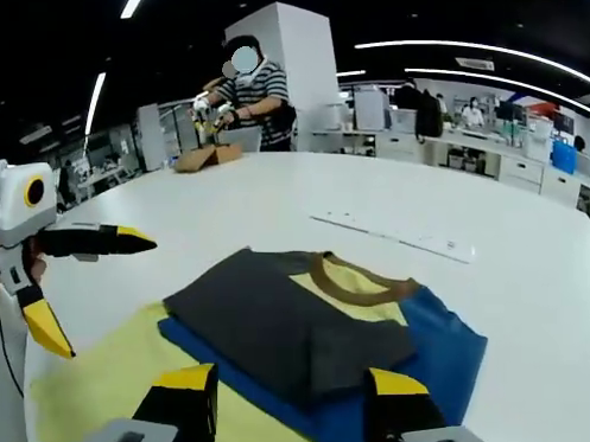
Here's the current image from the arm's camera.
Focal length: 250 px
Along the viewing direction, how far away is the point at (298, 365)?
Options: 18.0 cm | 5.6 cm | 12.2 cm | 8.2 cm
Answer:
18.0 cm
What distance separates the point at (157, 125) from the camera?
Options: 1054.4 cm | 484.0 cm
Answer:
484.0 cm
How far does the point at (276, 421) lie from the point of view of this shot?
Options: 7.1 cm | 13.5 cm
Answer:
13.5 cm
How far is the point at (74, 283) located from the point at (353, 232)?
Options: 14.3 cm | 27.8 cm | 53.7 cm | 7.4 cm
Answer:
53.7 cm
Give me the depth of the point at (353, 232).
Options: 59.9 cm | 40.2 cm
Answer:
40.2 cm
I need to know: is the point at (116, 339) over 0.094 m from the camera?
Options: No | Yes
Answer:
Yes
